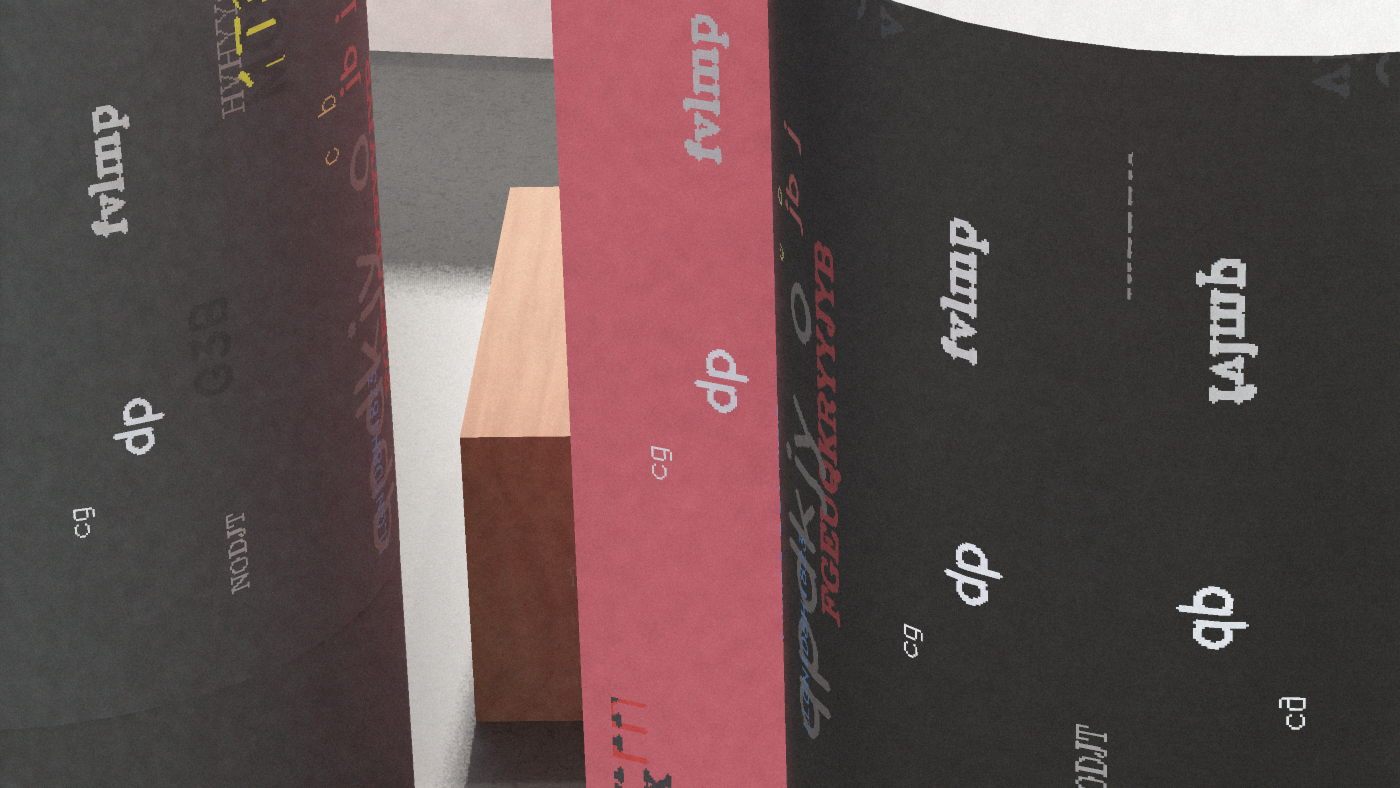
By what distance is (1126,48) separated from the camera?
1.187 feet

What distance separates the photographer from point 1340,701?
383 millimetres

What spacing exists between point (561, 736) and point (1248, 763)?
210 millimetres

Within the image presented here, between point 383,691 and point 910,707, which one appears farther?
point 383,691

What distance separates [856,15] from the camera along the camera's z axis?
379 mm

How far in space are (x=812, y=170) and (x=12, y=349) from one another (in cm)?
12.8

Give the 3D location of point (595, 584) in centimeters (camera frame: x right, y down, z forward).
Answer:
(-1.2, 2.2, 51.8)

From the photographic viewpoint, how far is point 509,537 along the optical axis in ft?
1.896

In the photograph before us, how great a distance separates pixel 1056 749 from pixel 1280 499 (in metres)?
0.032

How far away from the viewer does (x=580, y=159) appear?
496 mm

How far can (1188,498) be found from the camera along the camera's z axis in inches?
14.81

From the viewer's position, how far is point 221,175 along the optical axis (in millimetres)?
492

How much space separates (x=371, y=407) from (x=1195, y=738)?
165 mm

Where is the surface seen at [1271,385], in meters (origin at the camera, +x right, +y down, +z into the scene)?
(0.047, -0.001, 0.371)

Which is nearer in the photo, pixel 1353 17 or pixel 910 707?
pixel 1353 17

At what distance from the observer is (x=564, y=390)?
585 mm

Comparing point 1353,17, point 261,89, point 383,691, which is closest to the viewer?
point 1353,17

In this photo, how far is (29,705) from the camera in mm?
505

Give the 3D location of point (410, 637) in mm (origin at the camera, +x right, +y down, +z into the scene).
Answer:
(-39, 33, 611)

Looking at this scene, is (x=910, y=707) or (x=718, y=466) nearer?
(x=910, y=707)

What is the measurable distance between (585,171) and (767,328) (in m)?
0.027

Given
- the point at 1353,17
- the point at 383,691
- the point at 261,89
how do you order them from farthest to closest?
the point at 383,691 → the point at 261,89 → the point at 1353,17

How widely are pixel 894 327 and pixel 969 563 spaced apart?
21 millimetres
